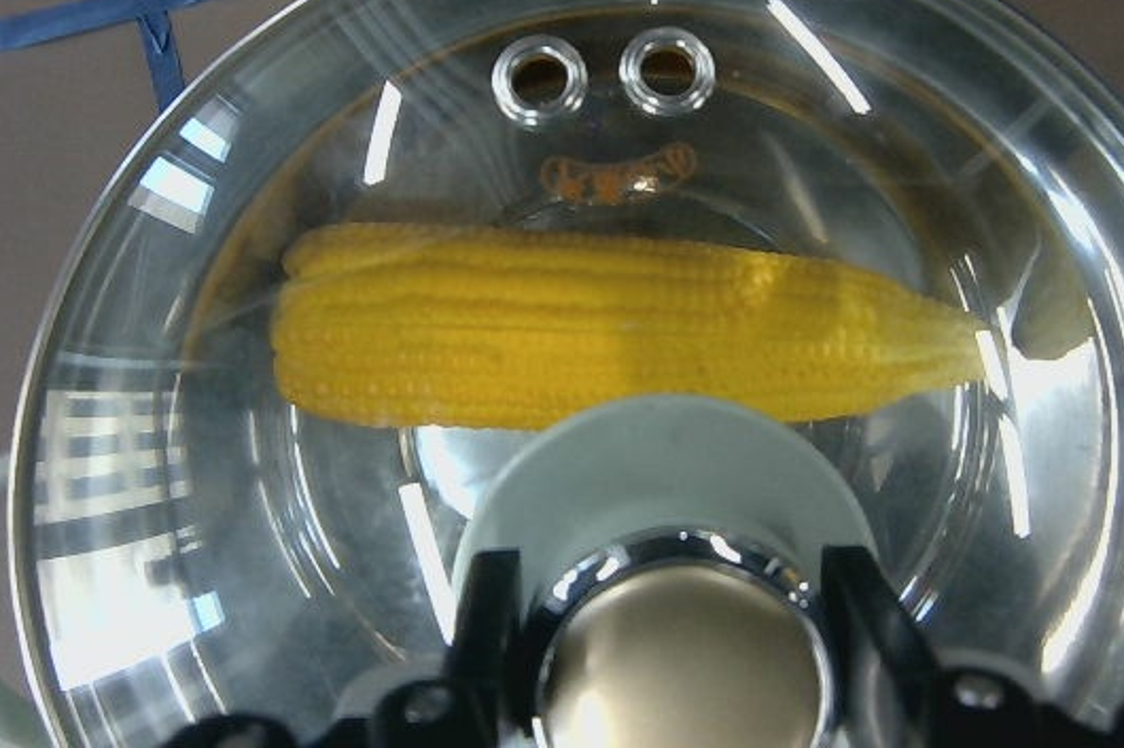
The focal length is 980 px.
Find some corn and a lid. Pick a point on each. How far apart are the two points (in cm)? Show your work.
Corn: at (410, 325), depth ≈ 22.7 cm
Lid: at (603, 11), depth ≈ 19.5 cm
Gap across the image ≈ 7.9 cm
Depth gap = 22.7 - 19.5 = 3.2 cm
Straight-line distance = sqrt(gap across the image^2 + depth gap^2) = sqrt(7.9^2 + 3.2^2) = 8.5 cm
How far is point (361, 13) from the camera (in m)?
0.185
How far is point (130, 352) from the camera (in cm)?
19.8
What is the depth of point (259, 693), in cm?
22.8
